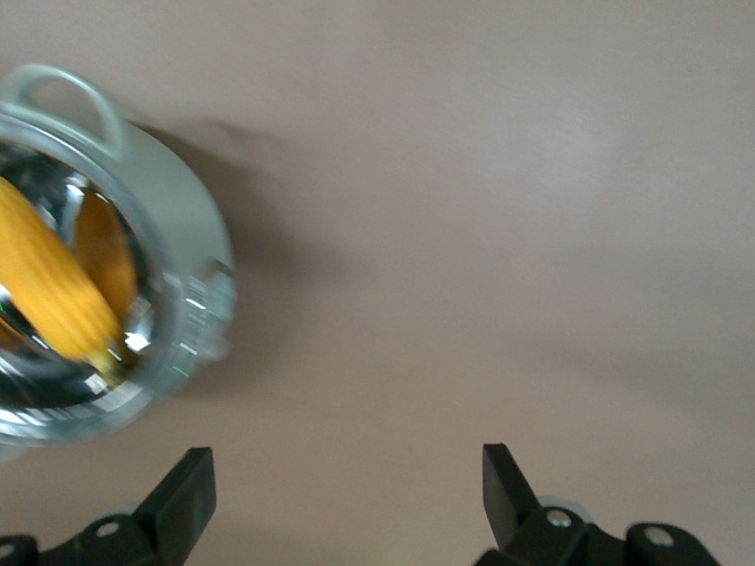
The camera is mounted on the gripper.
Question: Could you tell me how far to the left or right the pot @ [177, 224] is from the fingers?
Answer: Left: 13.3 cm.

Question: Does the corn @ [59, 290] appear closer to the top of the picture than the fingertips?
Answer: Yes.

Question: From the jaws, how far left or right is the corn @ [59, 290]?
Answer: Left: 20.5 cm.

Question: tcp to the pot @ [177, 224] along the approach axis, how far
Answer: 17.5 cm.

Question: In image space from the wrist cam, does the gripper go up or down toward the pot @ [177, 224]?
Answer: Up.

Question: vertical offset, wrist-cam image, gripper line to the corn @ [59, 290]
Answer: Up: 3.9 cm.

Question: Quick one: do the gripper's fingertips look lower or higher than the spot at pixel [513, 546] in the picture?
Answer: Higher.

